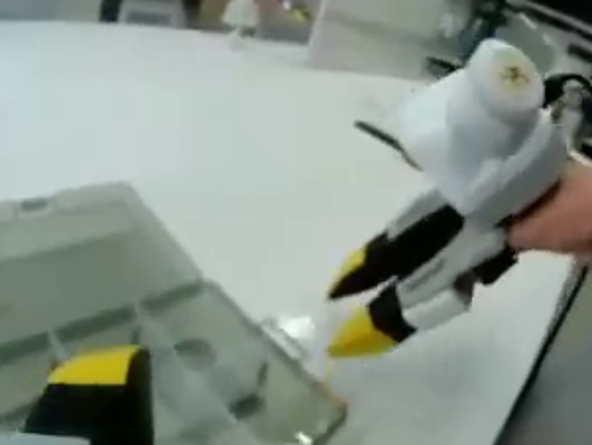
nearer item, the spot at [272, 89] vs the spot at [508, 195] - the spot at [508, 195]
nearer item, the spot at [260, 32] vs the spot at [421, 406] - the spot at [421, 406]
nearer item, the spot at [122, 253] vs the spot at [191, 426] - the spot at [191, 426]
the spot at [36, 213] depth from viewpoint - 258 millimetres
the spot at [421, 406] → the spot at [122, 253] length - 223 millimetres
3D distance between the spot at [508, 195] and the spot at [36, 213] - 298 millimetres
